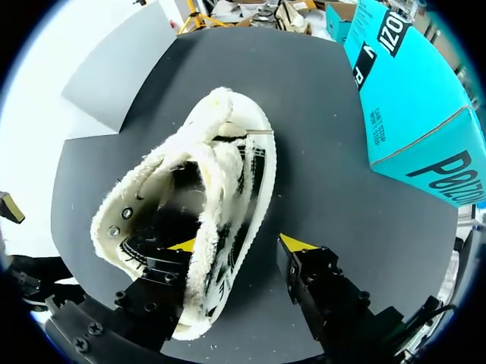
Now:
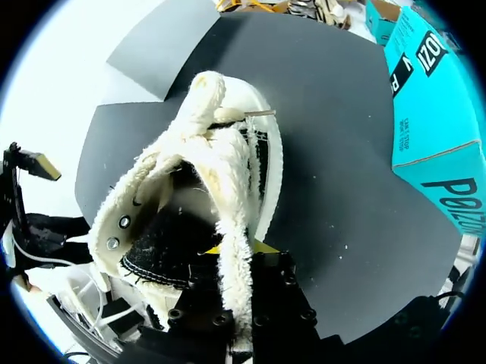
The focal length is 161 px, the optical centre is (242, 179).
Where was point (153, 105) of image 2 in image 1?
[112, 137]
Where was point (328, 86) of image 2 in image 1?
[287, 91]
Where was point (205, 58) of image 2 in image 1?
[158, 82]
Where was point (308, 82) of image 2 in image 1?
[264, 90]
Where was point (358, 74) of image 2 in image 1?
[318, 73]
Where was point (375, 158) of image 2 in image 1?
[351, 159]
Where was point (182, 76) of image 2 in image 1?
[137, 105]
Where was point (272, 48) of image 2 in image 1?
[225, 61]
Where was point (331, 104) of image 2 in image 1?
[292, 109]
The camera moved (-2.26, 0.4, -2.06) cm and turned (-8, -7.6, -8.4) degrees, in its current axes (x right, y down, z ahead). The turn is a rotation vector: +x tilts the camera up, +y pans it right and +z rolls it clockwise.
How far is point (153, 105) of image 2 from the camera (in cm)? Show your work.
In image 1: (112, 137)
Lens distortion: too large to triangulate
Depth by eye ≈ 24.6 cm
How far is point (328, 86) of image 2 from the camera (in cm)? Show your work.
In image 1: (287, 91)
Lens distortion: too large to triangulate
Depth by eye ≈ 17.6 cm
